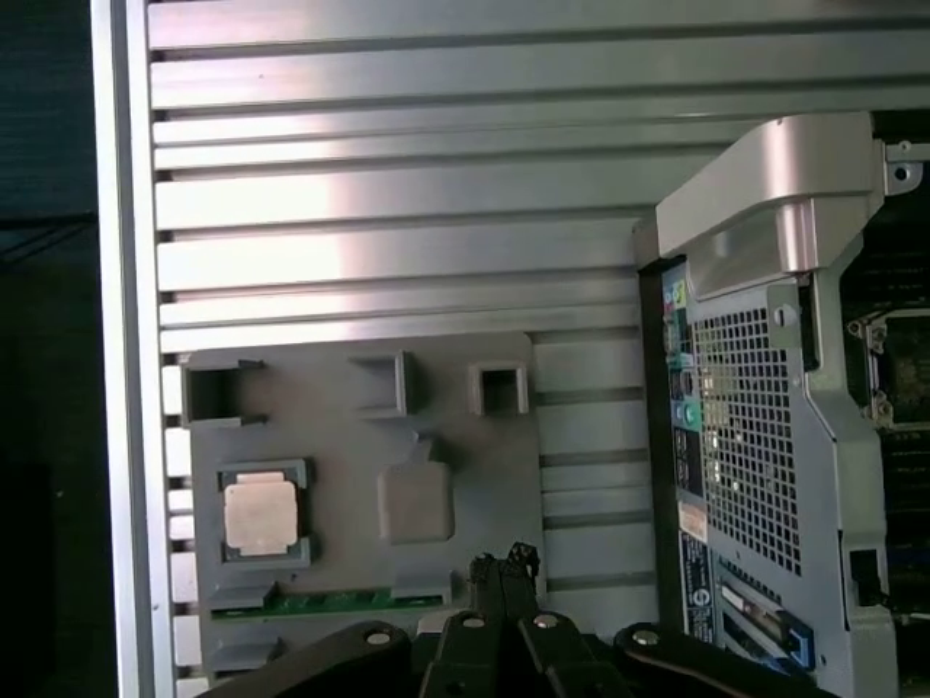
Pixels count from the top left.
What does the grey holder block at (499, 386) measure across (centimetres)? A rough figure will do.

3

